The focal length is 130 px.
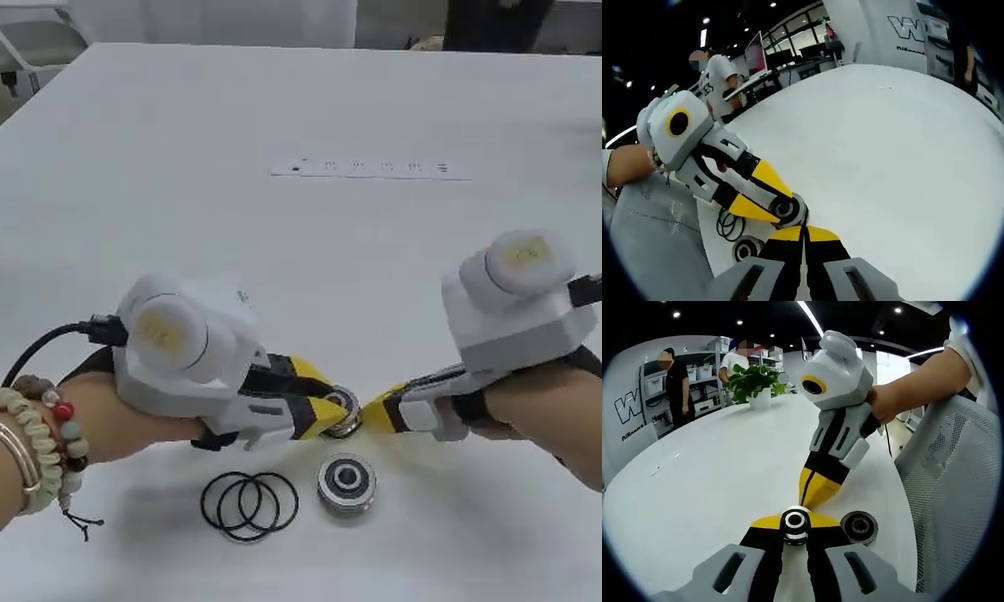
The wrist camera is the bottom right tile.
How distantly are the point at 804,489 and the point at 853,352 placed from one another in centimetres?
15.5

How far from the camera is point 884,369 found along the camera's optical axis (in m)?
3.798

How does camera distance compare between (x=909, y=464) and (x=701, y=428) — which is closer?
(x=909, y=464)

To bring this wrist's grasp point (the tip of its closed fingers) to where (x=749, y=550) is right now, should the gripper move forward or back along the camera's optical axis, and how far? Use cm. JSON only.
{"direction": "back", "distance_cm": 6.4}

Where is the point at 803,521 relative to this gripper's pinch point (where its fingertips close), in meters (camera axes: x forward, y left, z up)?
(0.003, 0.001, -0.007)

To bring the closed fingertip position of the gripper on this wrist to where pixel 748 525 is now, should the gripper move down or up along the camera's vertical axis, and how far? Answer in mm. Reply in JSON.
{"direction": "down", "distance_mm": 26}

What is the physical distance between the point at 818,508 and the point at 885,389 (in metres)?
0.179

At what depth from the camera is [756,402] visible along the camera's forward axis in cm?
70.6

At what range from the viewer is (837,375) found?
103 millimetres

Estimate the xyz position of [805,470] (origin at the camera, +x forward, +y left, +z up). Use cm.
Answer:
(16.0, -0.5, -1.9)

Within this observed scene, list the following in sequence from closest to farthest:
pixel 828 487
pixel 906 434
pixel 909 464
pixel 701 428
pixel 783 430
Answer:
pixel 828 487 → pixel 909 464 → pixel 783 430 → pixel 701 428 → pixel 906 434

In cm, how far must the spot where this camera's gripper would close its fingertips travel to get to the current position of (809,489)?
3.1

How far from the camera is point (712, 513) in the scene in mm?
141

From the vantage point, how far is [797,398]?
1100 mm

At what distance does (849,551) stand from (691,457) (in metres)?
0.404

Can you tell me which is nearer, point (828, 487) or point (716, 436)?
point (828, 487)

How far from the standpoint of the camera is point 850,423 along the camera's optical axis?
12.6 cm

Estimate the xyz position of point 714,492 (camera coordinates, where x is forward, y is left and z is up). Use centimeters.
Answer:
(17.6, 13.9, -6.2)

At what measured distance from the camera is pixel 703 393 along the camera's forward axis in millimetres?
1973

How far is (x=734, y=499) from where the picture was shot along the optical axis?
166 mm

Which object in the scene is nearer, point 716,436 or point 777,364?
point 716,436

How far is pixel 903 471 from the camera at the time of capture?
7.98 inches

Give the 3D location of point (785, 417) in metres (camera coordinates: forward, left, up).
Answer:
(0.529, 0.065, 0.153)

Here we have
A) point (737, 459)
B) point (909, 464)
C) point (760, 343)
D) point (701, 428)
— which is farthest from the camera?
point (760, 343)

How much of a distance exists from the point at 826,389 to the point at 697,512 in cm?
23.5

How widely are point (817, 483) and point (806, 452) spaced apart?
147mm

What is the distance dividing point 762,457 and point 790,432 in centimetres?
13.7
